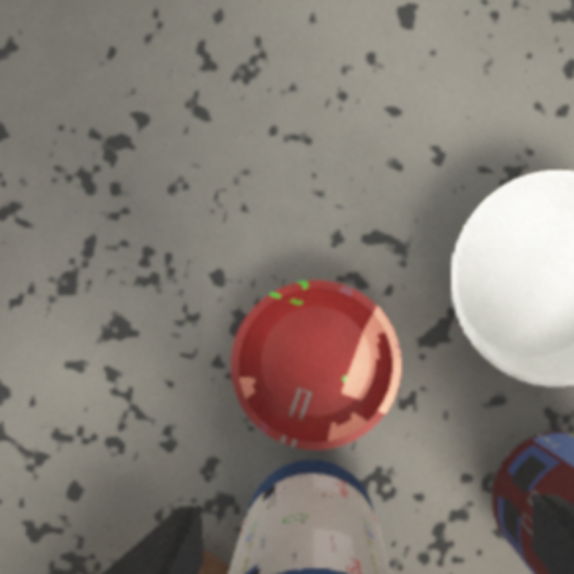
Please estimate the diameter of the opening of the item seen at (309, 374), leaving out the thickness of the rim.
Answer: 2.2 inches
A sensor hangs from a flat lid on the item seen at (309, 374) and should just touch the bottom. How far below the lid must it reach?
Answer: 0.4 inches
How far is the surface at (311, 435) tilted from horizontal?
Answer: 56°
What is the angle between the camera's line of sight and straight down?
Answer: 3°
